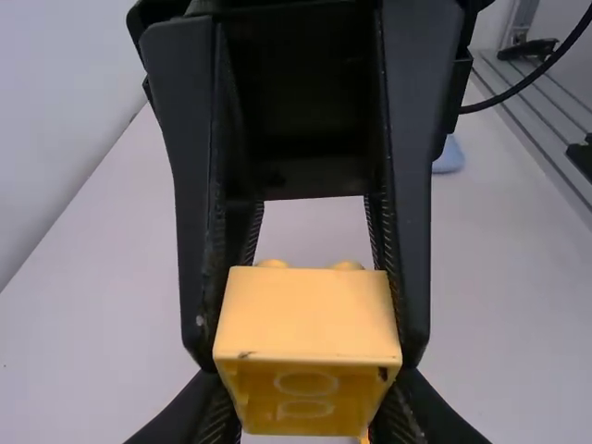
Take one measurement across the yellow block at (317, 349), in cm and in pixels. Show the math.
Actual size: about 3.2 cm
Edges: (214, 346), (400, 352)
Size in the image = sqrt((400 - 214)^2 + (352 - 346)^2) = 186 px
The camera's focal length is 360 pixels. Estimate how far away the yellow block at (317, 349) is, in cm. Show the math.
Distance from the camera = focal length * actual size / size in the image = 360 * 3.2 / 186 = 6.2 cm
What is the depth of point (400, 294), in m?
0.064
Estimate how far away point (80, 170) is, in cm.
55.9
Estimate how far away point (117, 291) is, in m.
0.387
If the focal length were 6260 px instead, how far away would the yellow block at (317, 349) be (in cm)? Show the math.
Distance from the camera = focal length * actual size / size in the image = 6260 * 3.2 / 186 = 107.7 cm
